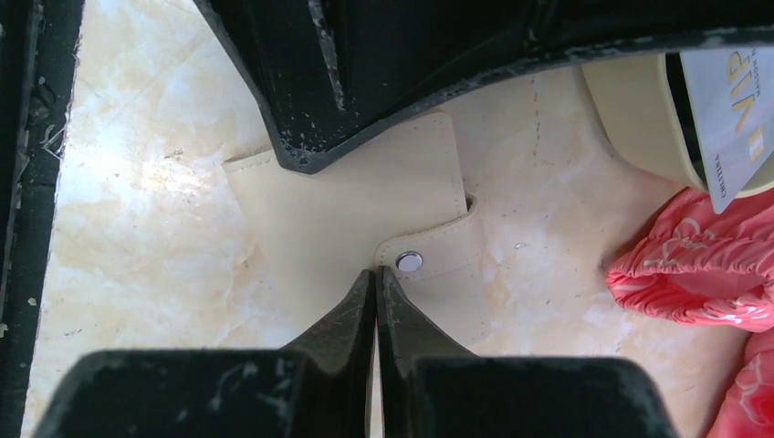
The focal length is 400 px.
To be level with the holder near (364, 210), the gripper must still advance 0.010 m.
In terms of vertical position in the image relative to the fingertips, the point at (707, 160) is further up.
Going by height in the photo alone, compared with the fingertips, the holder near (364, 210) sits higher.
